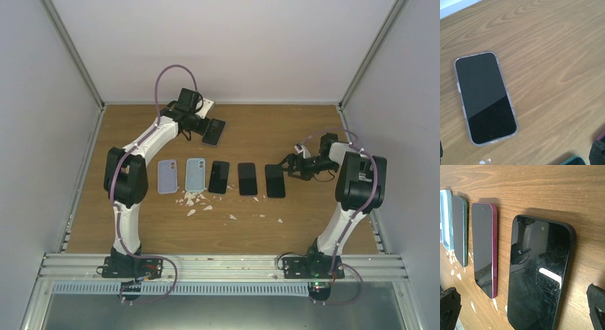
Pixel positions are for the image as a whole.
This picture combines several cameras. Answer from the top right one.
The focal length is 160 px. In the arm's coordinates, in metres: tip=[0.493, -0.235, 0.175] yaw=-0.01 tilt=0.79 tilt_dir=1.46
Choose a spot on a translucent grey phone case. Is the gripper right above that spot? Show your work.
Translucent grey phone case: pixel (486, 97)
Spot straight below the gripper: (504, 150)
Offset right in the image ~ -0.030 m
Offset up in the image ~ 0.081 m
Image right, in the arm's axes = (cos(yaw), sin(yaw)) = (cos(-0.01), sin(-0.01)) = (1.000, -0.010)
Image up, in the arm's axes = (-sin(yaw), cos(yaw)) = (0.010, 1.000)
Move = offset right * image right + offset up * image up = -0.030 * (1.000, -0.010) + 0.081 * (0.010, 1.000) = (-0.029, 0.081) m
Target = tip + move = (0.493, -0.235) + (-0.029, 0.081) = (0.464, -0.154) m
Length of the move = sqrt((-0.029)**2 + 0.081**2) = 0.086 m
Lined up (within 0.02 m)? 0.086 >= 0.02, so no
